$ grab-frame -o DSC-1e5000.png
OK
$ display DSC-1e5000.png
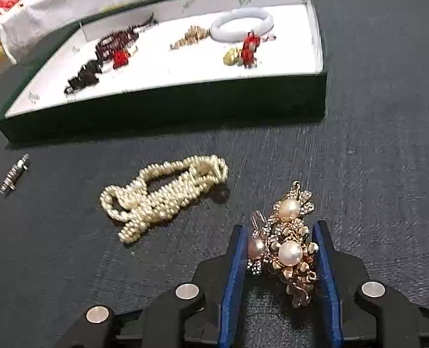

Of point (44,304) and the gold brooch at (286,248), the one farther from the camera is point (44,304).
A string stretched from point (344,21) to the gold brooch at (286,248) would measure 11.1 inches.
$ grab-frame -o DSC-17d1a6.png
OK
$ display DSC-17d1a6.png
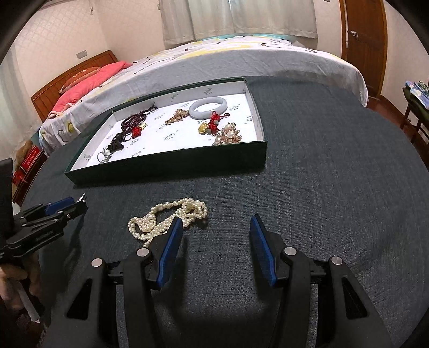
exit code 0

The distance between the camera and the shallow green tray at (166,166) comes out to 6.9 inches.
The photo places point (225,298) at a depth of 3.9 inches.
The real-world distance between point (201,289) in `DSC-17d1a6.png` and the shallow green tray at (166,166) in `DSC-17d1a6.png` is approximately 5.1 inches.
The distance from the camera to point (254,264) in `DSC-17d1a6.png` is 4.5 inches.
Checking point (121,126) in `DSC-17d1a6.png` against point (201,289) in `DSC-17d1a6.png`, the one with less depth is point (201,289) in `DSC-17d1a6.png`.
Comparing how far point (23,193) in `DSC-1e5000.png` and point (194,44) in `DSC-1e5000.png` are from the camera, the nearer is point (23,193) in `DSC-1e5000.png`.
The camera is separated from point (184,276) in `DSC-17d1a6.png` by 4.6 inches.
